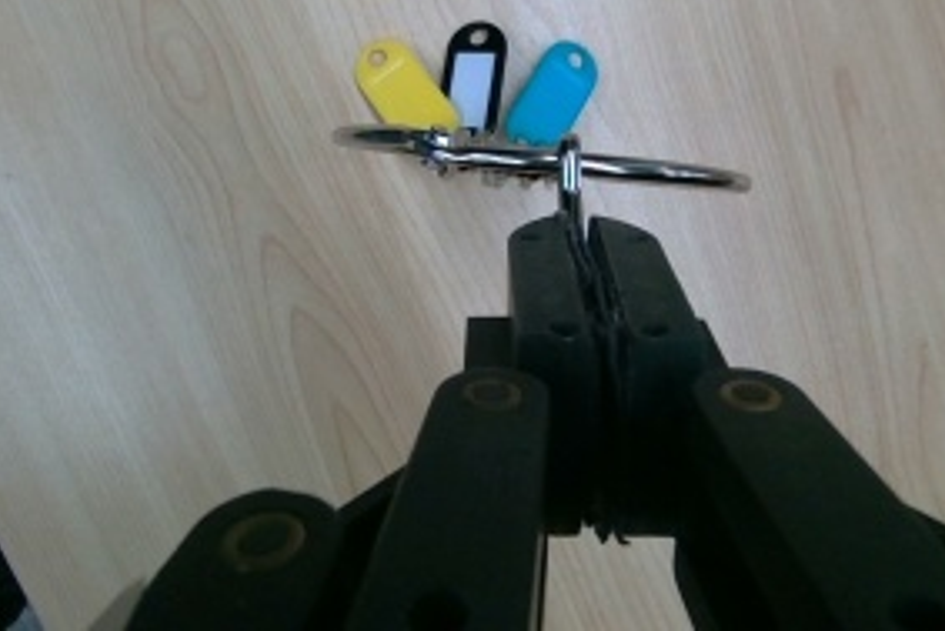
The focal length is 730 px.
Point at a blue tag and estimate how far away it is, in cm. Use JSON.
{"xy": [552, 101], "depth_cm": 25.2}
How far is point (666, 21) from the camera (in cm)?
26.6
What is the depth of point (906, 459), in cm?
30.1
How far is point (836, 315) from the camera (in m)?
0.288
